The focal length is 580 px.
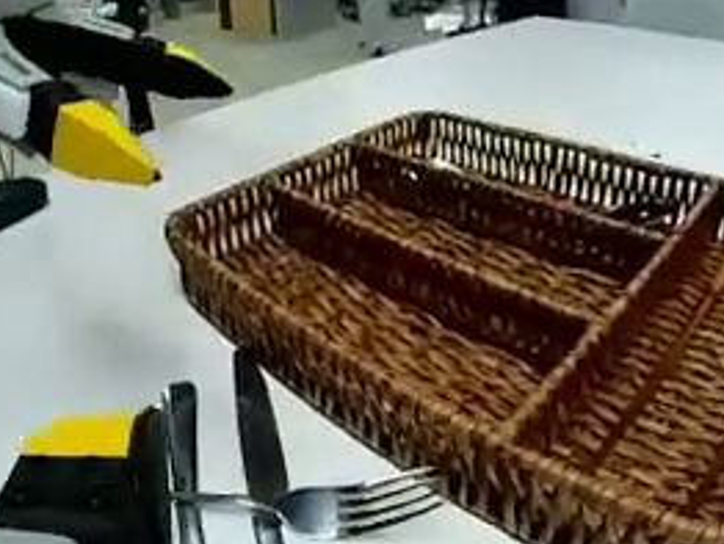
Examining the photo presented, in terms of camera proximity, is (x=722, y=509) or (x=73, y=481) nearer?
(x=73, y=481)

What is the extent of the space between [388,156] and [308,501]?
10.58 inches

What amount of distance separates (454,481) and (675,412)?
0.357 ft

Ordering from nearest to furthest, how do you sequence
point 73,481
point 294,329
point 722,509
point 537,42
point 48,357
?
point 73,481
point 722,509
point 294,329
point 48,357
point 537,42

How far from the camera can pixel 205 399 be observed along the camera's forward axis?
295 millimetres

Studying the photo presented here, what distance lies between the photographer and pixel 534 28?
3.335 ft

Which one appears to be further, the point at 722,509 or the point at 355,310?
the point at 355,310

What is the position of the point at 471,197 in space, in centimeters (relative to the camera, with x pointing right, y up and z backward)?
(7.2, 5.0, -38.2)

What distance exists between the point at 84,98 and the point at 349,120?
0.487 metres

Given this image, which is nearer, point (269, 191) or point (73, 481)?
point (73, 481)

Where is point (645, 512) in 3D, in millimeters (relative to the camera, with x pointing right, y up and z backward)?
(82, -78, -155)

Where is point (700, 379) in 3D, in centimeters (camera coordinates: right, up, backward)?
(16.1, -5.9, -25.0)

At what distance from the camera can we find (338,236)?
359 mm

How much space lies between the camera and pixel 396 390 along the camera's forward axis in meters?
0.222

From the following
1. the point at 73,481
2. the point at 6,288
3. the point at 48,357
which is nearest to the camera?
the point at 73,481

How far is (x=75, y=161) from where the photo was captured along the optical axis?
0.185 m

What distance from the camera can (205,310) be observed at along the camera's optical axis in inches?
13.75

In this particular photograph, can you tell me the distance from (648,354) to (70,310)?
1.186ft

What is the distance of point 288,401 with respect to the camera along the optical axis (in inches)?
11.46

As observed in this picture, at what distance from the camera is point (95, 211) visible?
19.98 inches

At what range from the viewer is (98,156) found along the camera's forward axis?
0.181 metres

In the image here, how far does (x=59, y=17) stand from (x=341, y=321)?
0.232 metres

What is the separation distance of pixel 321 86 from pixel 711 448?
27.19 inches
